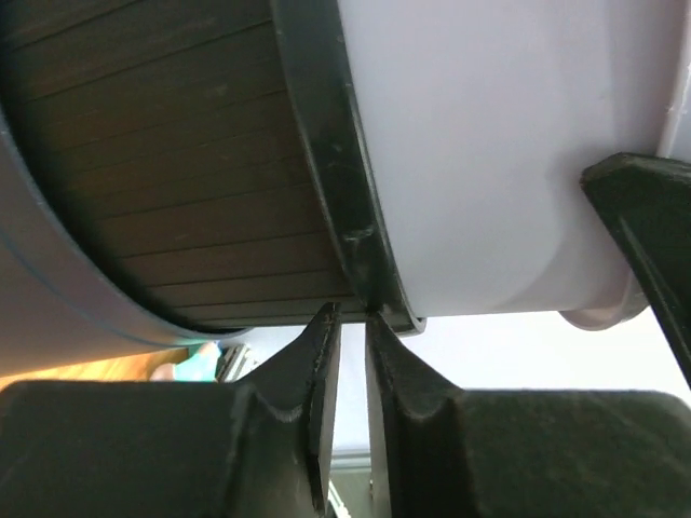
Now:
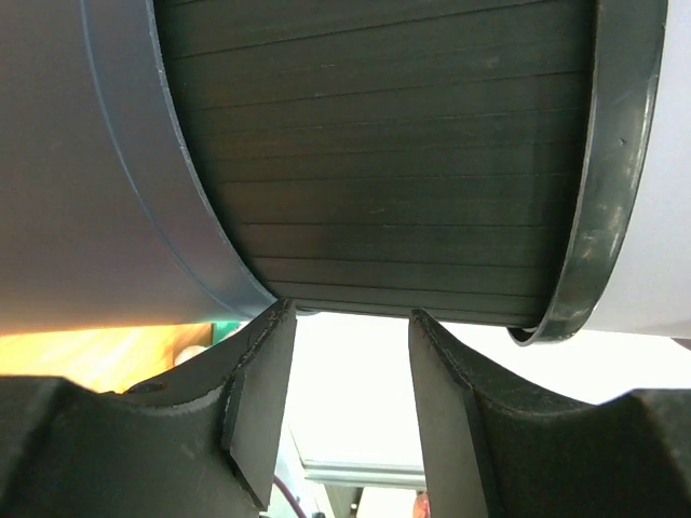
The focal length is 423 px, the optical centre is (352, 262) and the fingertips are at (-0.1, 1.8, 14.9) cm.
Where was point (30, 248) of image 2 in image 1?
out of view
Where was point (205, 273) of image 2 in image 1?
[102, 315]
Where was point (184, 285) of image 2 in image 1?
[93, 328]
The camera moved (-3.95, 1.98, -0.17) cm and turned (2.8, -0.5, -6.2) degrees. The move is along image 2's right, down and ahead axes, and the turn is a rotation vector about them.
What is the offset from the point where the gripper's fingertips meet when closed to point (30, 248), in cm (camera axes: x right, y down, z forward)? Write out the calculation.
In image 1: out of view, so can't triangulate
Estimated depth ≈ 16.5 cm
Right of the camera = (x - centre x) · depth / focal length = (30 - 352) · 16.5 / 423 = -12.6 cm
Down from the camera = (y - centre y) · depth / focal length = (248 - 262) · 16.5 / 423 = -0.5 cm
Offset = (right, down, depth) - fingertips = (-12.6, -0.5, 16.5) - (-0.1, 1.8, 14.9) = (-12.5, -2.3, 1.6) cm
If I closed now, would that point be between the fingertips? no
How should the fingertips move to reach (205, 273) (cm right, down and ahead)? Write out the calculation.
In image 1: (102, 315)
Lens distortion: small
Without the rotation = (102, 315) rotated by (-2.8, 0.5, 6.2) degrees = (100, 309)
Parallax in x = 100 - 205 = -105 px
Pixels from centre = 100 - 352 = -252 px
Depth = (focal length · move right - pixels from centre · move ahead) / parallax = (423 · (-3.95) - (-252) · (-0.17)) / (-105) = (-1670.85 - 42.84) / (-105) = -1713.69 / (-105) = 16.3 cm
Right of the camera = (x - centre x) · depth / focal length = (205 - 352) · 16.3 / 423 = -5.7 cm
Down from the camera = (y - centre y) · depth / focal length = (273 - 262) · 16.3 / 423 = 0.4 cm
Offset = (right, down, depth) - fingertips = (-5.7, 0.4, 16.3) - (-0.1, 1.8, 14.9) = (-5.6, -1.4, 1.4) cm
If I closed now, would that point be between the fingertips? no
